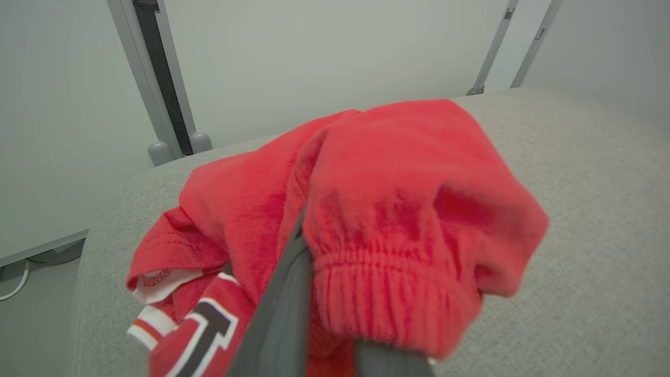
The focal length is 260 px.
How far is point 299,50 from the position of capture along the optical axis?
21.54 inches

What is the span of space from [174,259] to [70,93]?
1.539 feet

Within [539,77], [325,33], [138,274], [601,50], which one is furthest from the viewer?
[539,77]

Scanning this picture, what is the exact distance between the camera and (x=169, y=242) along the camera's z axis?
4.77 inches

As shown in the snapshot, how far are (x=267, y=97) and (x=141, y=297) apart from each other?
52.7 cm

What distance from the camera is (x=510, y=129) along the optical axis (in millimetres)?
383

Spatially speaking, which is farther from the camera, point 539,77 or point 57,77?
point 539,77

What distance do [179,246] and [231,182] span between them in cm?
3.9

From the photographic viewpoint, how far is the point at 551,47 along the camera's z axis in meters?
0.80

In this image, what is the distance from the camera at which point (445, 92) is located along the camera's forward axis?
929 mm

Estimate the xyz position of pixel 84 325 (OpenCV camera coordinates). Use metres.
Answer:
(-0.175, 0.098, 0.169)

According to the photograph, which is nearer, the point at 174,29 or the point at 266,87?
the point at 174,29

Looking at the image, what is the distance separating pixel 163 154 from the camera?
0.52 m

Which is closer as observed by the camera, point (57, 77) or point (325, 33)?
point (57, 77)

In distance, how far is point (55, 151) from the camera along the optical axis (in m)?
0.41

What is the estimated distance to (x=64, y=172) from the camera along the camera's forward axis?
1.437ft

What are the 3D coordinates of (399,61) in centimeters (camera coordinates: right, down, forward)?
(18.5, -35.2, 72.0)

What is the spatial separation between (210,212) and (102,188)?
0.55 metres

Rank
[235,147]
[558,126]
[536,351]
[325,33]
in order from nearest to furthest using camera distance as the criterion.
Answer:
1. [536,351]
2. [235,147]
3. [558,126]
4. [325,33]

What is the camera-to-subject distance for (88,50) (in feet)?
1.20

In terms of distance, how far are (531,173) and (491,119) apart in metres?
0.16

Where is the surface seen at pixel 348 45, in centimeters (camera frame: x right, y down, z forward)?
(3.5, -33.3, 60.2)

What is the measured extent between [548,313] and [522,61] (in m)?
1.04
